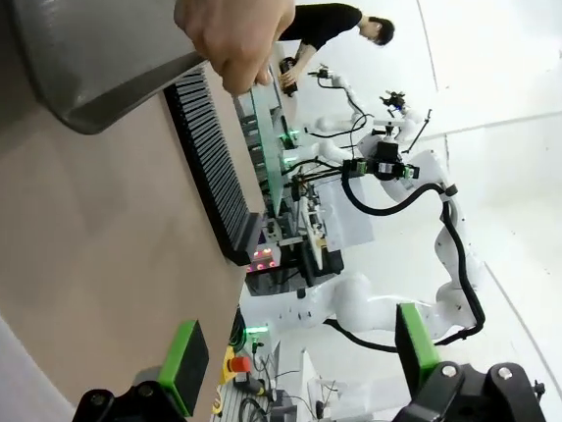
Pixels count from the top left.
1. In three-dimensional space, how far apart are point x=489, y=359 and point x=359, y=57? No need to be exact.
Roughly 139 in.
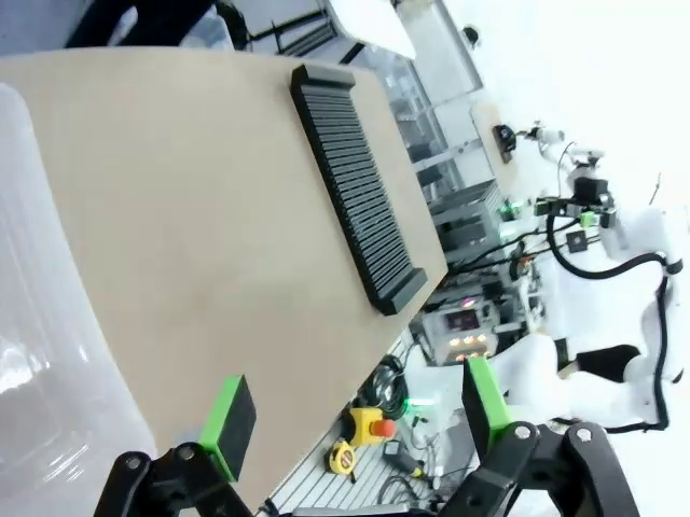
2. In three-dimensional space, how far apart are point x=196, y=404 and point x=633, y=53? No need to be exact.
Roughly 175 in.
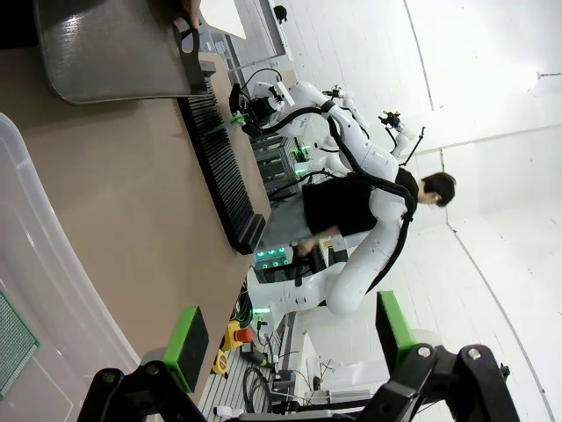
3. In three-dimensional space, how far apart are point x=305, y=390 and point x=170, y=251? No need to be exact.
Roughly 40 in.
